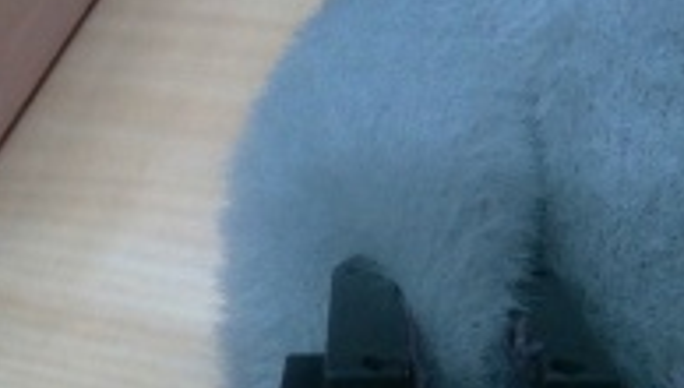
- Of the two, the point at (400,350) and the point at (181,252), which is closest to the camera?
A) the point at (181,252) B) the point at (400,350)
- B
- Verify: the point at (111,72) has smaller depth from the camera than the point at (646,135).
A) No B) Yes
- A
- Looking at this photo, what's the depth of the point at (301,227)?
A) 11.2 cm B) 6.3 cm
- A
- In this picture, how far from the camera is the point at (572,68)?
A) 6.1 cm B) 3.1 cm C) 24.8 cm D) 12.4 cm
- D
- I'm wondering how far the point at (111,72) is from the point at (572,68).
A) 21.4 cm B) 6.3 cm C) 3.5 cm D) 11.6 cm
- A
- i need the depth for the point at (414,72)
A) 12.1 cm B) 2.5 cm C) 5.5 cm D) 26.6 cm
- A
